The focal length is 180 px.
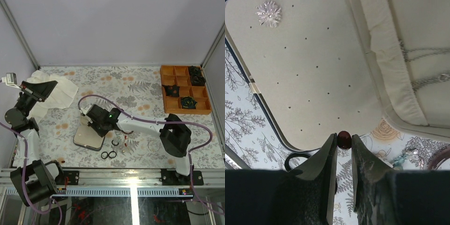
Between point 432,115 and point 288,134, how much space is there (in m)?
0.136

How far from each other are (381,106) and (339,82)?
0.045m

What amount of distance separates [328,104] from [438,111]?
0.308 feet

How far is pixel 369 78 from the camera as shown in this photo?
0.531ft

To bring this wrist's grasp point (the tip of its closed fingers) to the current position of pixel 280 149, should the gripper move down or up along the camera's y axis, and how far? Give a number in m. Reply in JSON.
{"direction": "down", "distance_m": 0.027}

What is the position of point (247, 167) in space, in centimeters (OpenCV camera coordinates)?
(-12.1, 7.4, 25.1)

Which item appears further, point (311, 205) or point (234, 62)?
point (234, 62)

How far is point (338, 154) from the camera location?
0.232 metres

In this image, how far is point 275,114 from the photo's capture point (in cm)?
18.4

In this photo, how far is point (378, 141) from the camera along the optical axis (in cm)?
22.1

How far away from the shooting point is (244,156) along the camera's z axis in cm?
24.5

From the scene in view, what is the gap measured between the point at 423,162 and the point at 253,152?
0.716 feet

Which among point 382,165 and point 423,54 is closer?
point 382,165

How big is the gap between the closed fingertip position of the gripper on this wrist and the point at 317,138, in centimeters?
4.8

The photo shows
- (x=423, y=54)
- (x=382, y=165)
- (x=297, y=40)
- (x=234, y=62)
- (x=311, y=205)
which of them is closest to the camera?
(x=311, y=205)

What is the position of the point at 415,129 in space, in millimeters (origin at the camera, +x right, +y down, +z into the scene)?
(65, 14, 150)

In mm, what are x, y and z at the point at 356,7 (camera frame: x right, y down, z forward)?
(15, -84, 147)

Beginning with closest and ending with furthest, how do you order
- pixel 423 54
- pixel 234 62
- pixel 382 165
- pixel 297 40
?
pixel 382 165, pixel 423 54, pixel 297 40, pixel 234 62

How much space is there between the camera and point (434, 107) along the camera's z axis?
0.430ft

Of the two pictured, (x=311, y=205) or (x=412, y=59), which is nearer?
(x=311, y=205)

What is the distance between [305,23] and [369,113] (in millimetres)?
96

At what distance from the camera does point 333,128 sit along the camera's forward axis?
0.600 feet

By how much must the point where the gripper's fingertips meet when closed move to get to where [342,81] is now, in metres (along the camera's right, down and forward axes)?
(-0.002, -0.048, 0.016)

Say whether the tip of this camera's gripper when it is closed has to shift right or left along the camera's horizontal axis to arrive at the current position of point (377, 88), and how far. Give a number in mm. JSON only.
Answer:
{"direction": "right", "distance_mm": 30}

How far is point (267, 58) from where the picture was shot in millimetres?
166

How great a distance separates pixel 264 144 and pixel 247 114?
4.2cm

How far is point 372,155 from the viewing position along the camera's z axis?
0.318ft
